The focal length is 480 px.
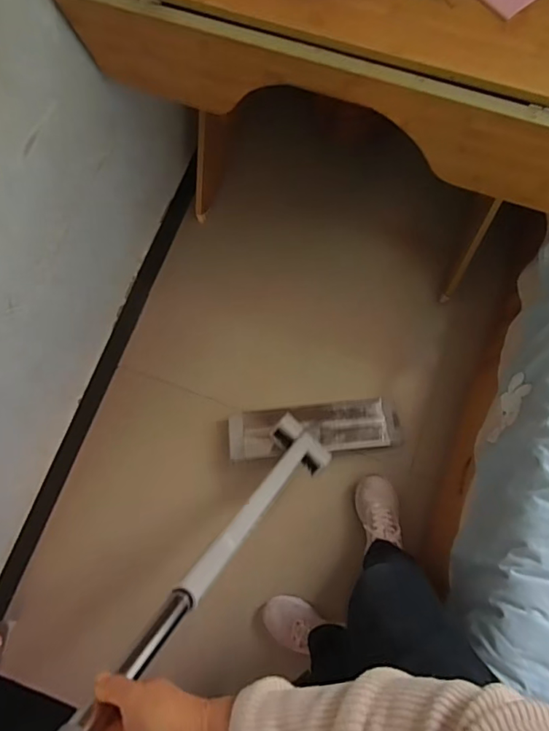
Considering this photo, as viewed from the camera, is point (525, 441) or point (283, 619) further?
point (283, 619)

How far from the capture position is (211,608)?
1.142 metres

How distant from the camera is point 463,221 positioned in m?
1.261

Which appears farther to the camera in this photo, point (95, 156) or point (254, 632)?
point (254, 632)

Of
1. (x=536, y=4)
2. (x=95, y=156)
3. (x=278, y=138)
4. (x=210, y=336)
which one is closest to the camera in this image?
(x=536, y=4)

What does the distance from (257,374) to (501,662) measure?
0.920 meters

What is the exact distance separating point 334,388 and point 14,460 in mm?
828

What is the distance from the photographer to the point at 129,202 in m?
1.066

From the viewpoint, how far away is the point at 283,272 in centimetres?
142.5

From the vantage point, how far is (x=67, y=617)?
1.208 metres

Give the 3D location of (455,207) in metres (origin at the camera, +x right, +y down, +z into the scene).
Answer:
(0.485, -0.426, 1.266)

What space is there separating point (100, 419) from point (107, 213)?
1.757 ft

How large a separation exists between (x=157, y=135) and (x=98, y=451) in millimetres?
777

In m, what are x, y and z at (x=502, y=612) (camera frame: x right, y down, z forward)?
(0.341, 0.368, 0.724)

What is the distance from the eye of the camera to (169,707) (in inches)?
14.62

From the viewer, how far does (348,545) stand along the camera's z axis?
1181 millimetres

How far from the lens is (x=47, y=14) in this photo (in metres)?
0.678

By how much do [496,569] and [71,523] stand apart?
3.226 feet

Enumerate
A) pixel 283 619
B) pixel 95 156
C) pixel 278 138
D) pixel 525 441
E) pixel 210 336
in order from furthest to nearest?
pixel 210 336 → pixel 278 138 → pixel 283 619 → pixel 95 156 → pixel 525 441

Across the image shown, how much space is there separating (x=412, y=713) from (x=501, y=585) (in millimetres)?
520

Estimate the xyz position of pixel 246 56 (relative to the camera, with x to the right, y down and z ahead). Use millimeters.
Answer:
(-38, -419, 641)

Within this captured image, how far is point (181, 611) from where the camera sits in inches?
20.58

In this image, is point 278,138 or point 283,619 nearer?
point 283,619
